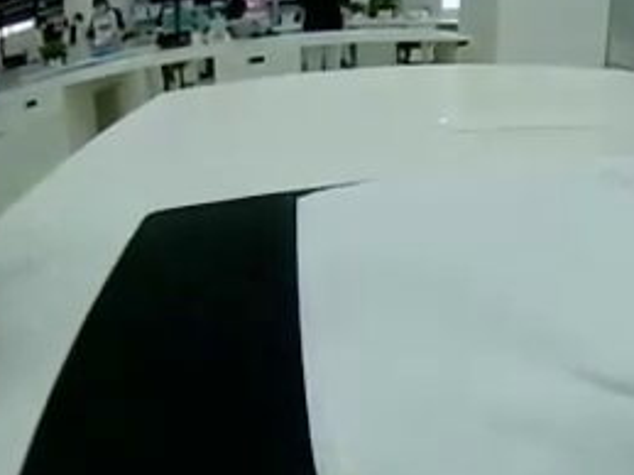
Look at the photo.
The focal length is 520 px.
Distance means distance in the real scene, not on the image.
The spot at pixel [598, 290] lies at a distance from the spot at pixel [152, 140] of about 532 millimeters.
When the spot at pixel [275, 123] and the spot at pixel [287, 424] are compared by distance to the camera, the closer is the spot at pixel [287, 424].
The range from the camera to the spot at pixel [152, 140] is 594 millimeters.
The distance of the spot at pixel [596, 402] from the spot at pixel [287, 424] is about 98 millimeters.
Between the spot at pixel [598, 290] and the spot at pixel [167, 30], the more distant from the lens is the spot at pixel [167, 30].
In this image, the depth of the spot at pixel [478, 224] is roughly 263 millimeters.
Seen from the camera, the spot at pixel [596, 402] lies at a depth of 135 millimeters.
